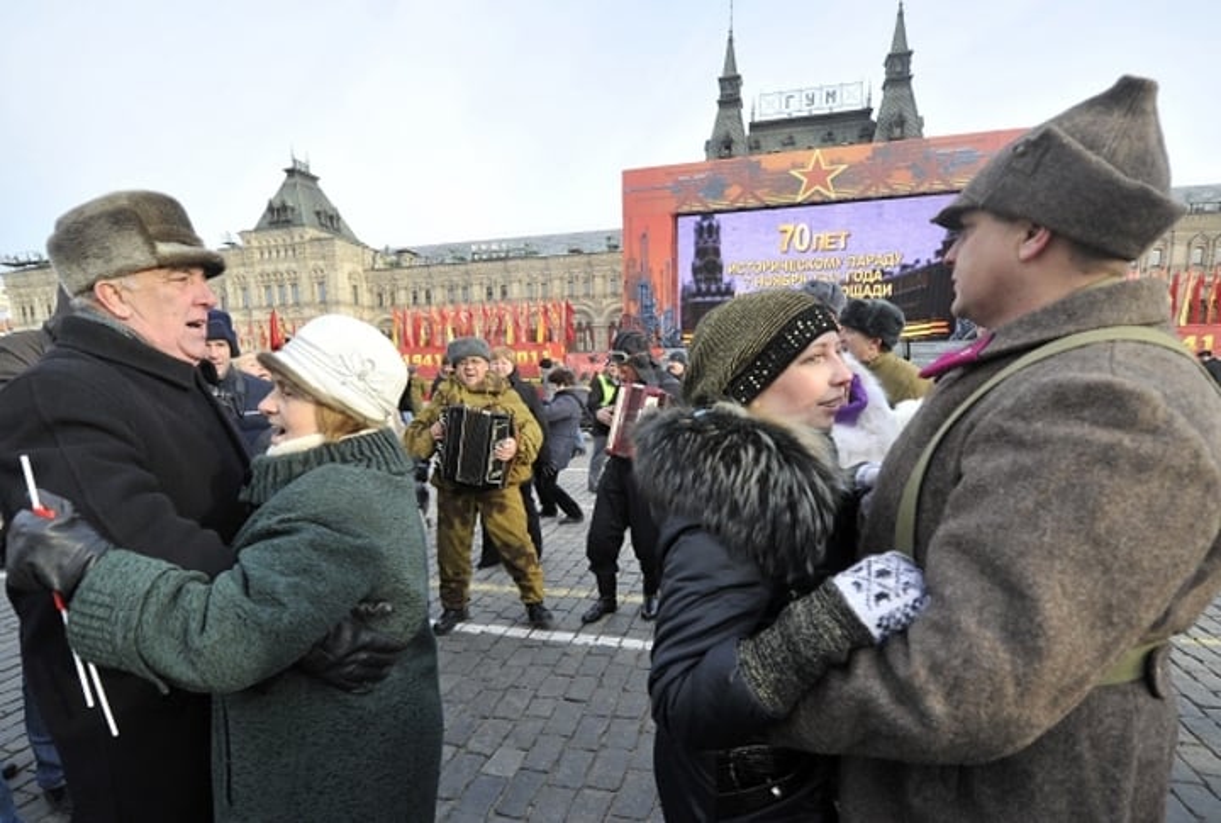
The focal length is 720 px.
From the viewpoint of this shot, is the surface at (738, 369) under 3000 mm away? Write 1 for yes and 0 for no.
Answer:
1
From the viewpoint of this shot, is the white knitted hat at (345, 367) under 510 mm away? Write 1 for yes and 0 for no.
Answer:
0
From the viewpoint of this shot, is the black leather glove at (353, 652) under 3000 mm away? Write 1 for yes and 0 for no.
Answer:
1
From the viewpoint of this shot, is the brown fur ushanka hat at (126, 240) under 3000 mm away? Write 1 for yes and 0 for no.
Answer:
1
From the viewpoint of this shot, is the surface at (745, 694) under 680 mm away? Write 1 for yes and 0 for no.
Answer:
0
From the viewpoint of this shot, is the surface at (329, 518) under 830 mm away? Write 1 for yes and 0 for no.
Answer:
0
